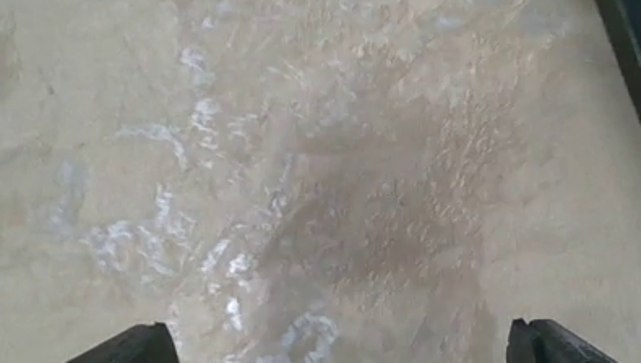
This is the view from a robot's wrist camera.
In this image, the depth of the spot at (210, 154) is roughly 19.9 cm.
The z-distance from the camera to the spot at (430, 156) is 18.7 cm.
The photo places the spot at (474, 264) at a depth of 18.6 cm.
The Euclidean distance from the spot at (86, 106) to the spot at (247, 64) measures 4.8 cm.
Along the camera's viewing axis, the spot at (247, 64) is 19.6 cm out.
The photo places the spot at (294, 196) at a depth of 19.5 cm.
